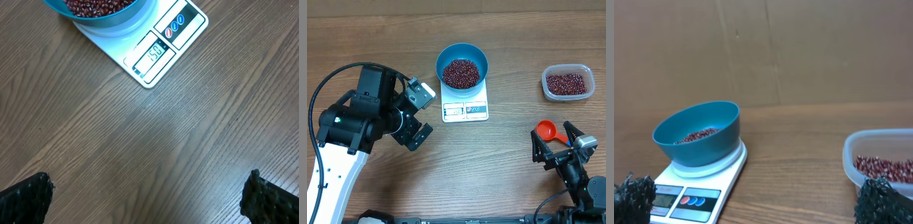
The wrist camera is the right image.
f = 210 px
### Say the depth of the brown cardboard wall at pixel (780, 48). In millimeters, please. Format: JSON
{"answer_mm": 593}

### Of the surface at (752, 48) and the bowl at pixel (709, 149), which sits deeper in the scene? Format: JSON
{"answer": "surface at (752, 48)"}

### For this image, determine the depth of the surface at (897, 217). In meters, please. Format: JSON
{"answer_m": 0.073}

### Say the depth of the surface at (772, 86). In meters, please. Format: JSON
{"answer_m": 0.645}

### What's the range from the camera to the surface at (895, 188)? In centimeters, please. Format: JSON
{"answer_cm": 22.7}

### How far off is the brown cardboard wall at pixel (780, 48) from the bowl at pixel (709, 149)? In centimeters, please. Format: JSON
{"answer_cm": 36.7}

